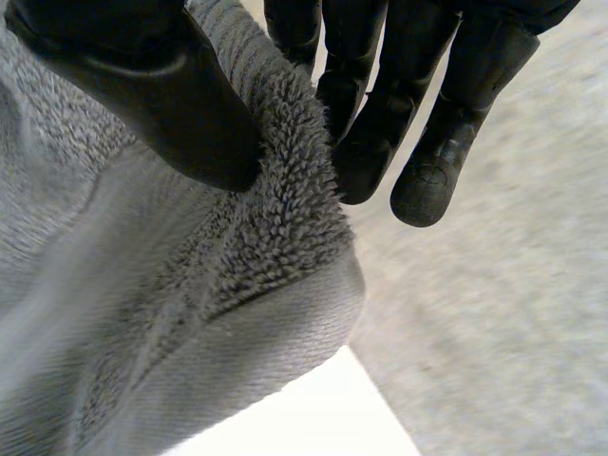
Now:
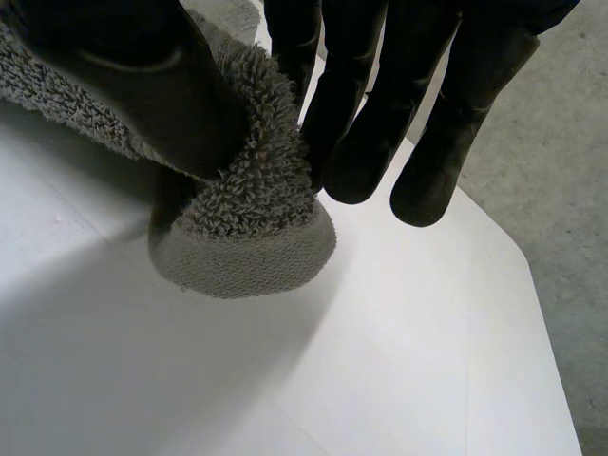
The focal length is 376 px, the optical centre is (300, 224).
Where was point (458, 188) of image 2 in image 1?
[409, 445]
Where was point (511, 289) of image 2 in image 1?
out of view
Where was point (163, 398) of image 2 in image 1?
out of view
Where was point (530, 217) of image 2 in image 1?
out of view
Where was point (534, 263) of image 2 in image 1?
out of view
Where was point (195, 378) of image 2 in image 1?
out of view
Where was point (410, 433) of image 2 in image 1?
out of view
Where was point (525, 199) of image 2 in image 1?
out of view
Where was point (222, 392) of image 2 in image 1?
out of view
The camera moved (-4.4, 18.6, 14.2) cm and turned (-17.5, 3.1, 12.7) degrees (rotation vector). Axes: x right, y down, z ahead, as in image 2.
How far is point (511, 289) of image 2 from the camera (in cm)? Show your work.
Match in image 1: out of view, so can't triangulate
Estimated depth: about 43.2 cm
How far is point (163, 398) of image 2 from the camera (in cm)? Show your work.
Match in image 1: out of view, so can't triangulate
Estimated depth: about 12.6 cm
